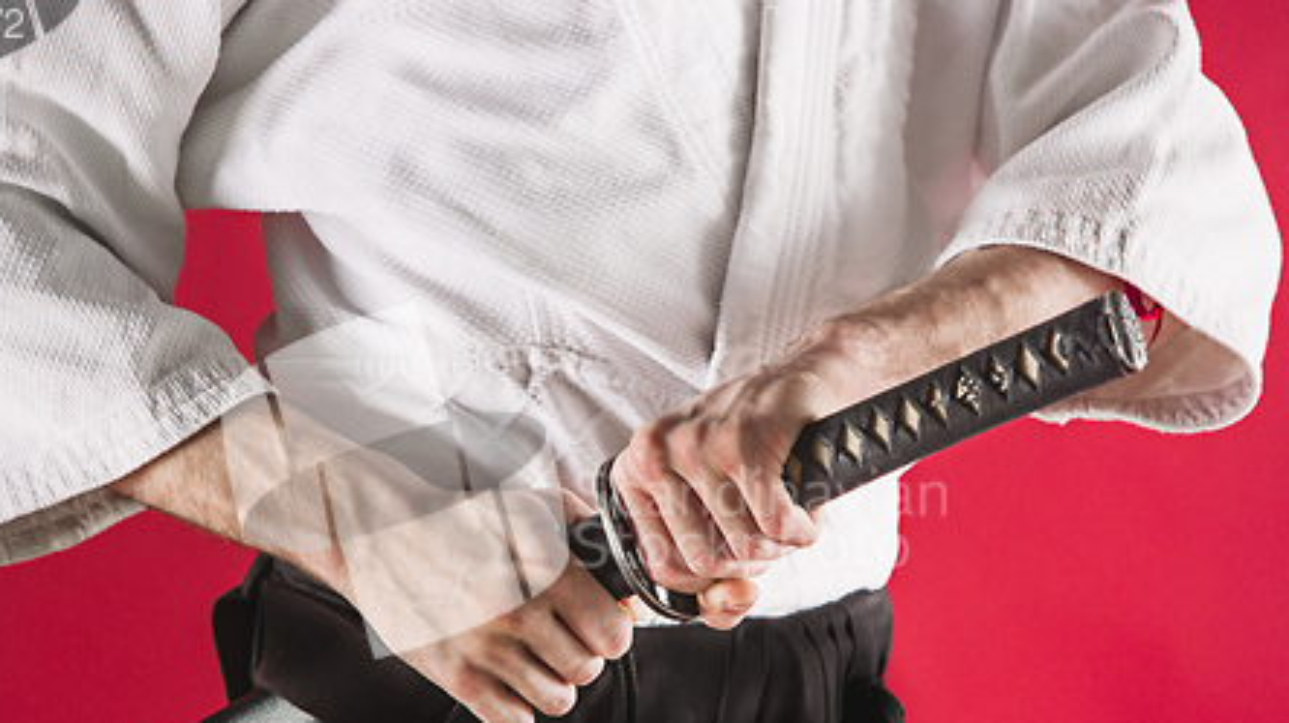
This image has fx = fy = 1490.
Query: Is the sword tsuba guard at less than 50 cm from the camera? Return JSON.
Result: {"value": false}
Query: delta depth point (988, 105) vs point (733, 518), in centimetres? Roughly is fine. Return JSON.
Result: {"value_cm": 29}
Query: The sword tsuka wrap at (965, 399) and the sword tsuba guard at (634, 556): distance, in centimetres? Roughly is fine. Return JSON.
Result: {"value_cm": 18}
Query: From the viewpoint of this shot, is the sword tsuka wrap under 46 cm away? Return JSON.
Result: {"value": false}
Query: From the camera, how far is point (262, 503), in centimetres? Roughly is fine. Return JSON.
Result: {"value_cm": 78}
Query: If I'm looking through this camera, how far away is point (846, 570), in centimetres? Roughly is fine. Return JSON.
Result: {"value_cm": 102}
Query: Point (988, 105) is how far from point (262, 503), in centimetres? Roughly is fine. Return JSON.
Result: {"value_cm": 53}
